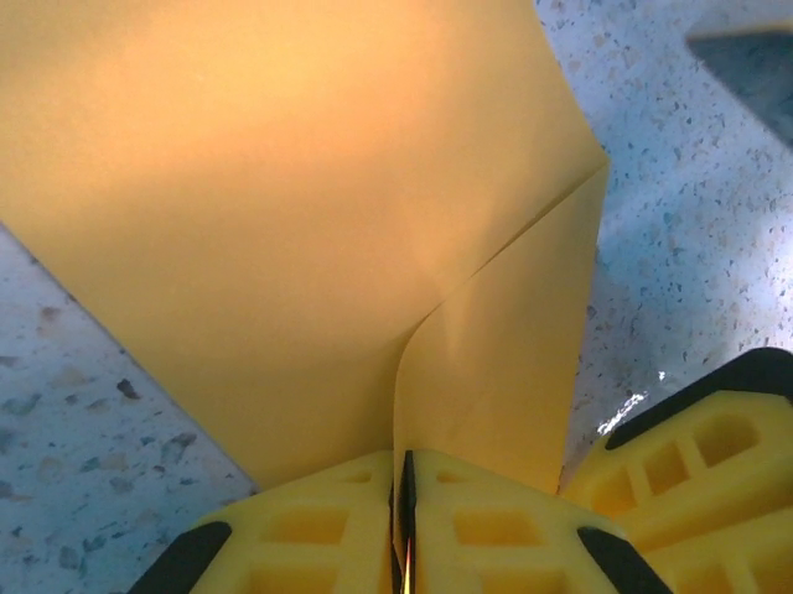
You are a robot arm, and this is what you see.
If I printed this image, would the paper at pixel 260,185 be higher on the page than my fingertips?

Yes.

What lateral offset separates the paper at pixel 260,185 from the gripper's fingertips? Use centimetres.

Approximately 2.3 centimeters to the left.

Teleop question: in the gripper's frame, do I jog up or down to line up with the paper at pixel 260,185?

It's up in the gripper's frame.

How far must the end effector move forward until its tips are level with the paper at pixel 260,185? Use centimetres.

Looks like 0.9 centimeters.

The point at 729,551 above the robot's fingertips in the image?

No.

